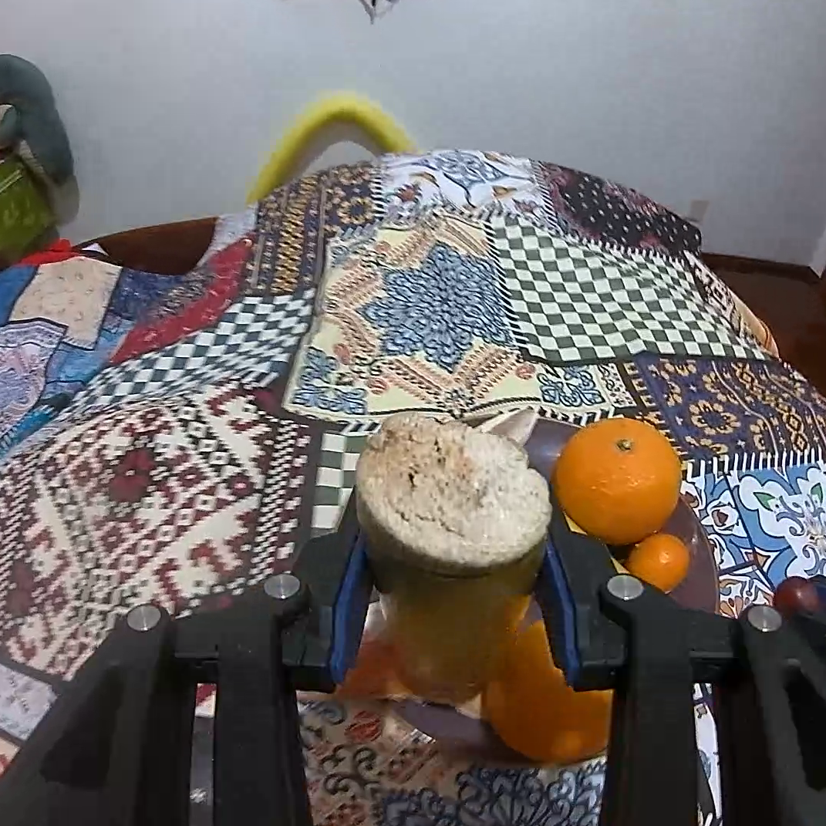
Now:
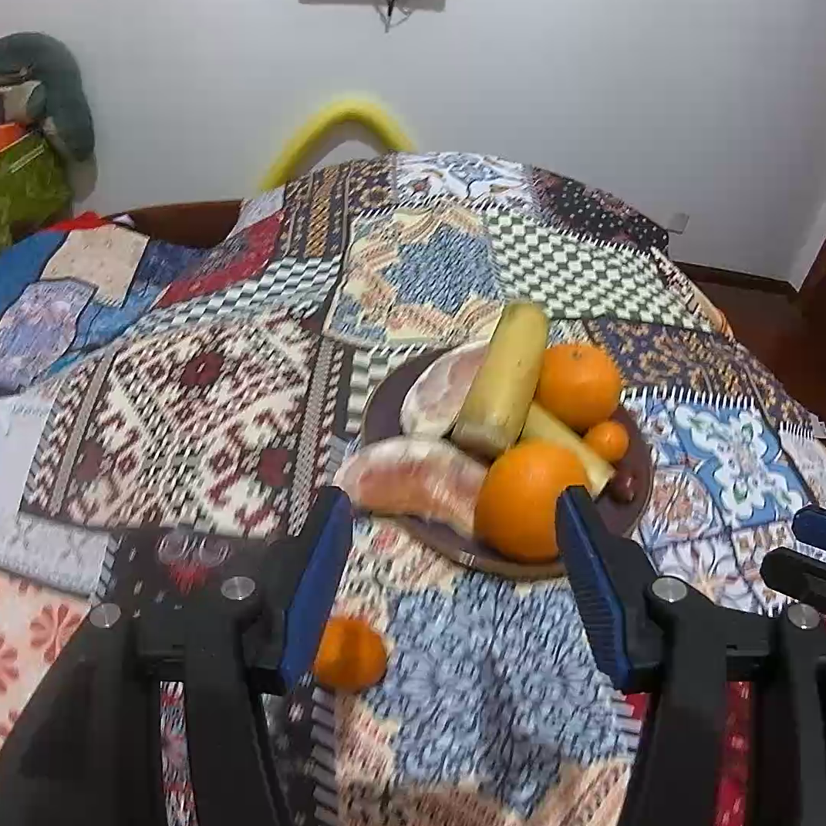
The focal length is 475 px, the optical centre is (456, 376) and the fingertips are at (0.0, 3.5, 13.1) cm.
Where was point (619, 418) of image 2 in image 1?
[676, 521]
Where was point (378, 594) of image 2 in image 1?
[360, 793]
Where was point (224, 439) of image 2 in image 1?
[156, 583]
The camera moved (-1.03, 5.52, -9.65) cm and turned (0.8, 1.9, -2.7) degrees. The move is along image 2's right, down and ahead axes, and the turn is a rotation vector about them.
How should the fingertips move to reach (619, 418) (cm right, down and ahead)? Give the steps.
Same point in image 1: (676, 521)
Lens distortion: too large to triangulate
Depth by eye ≈ 33.6 cm
Right of the camera ≈ 12.1 cm
Down from the camera ≈ 3.1 cm
From the fingertips = (right, down, depth) - fingertips = (12.1, 3.1, 33.6) - (0.0, 3.5, 13.1) = (12.1, -0.4, 20.5) cm
Between the fingers? no
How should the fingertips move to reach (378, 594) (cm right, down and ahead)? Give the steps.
Same point in image 1: (360, 793)
Lens distortion: too large to triangulate
Depth by eye ≈ 22.5 cm
Right of the camera ≈ -4.0 cm
Down from the camera ≈ 11.2 cm
From the fingertips = (right, down, depth) - fingertips = (-4.0, 11.2, 22.5) - (0.0, 3.5, 13.1) = (-4.0, 7.7, 9.4) cm
Between the fingers? no
